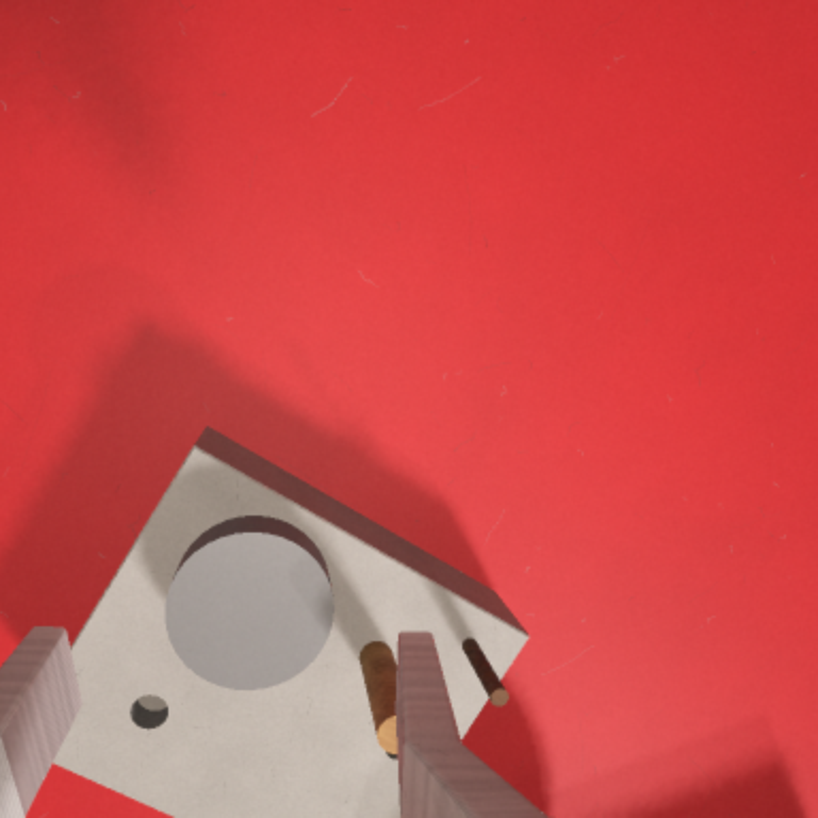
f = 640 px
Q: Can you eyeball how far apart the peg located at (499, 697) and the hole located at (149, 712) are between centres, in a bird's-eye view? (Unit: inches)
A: 3
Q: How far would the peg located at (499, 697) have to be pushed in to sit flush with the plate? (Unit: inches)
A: 1
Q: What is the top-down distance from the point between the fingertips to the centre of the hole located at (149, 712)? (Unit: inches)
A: 2
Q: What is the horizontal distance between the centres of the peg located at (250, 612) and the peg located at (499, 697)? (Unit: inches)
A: 2
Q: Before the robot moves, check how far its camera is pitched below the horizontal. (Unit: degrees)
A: 76
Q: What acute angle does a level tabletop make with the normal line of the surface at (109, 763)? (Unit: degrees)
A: 90
